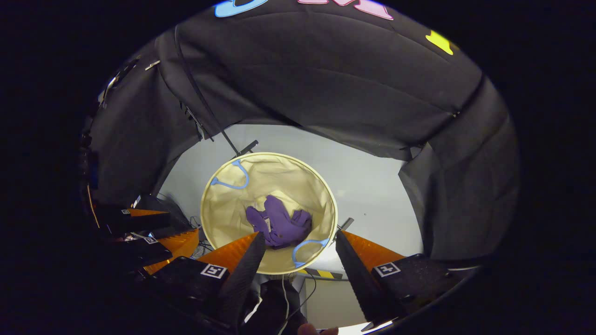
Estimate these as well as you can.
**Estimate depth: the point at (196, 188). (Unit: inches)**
34 in

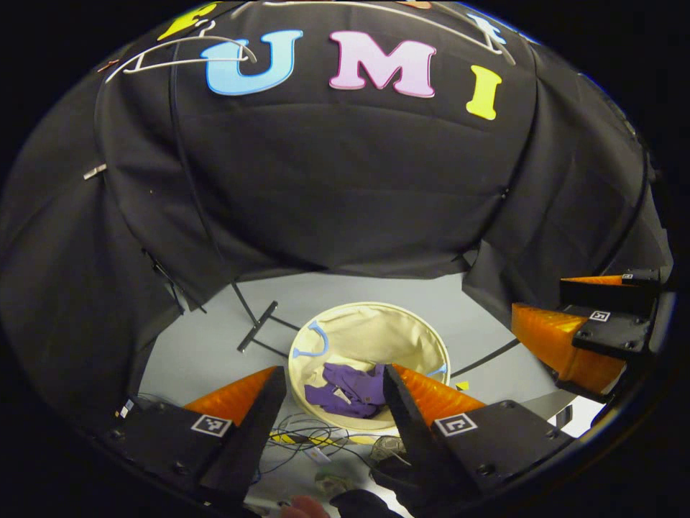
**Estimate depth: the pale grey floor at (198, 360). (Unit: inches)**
30 in

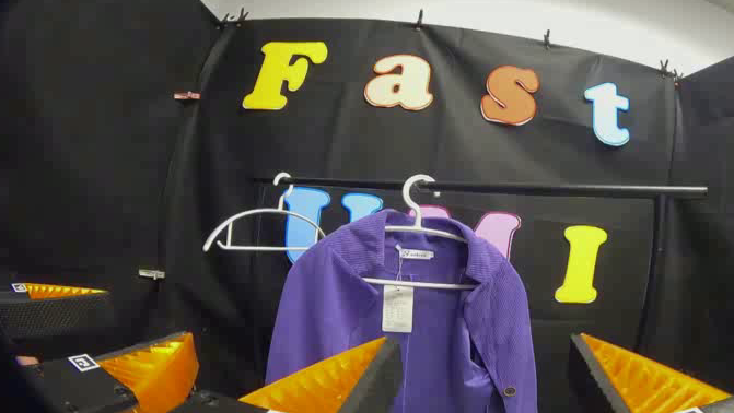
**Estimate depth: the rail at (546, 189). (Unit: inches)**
16 in

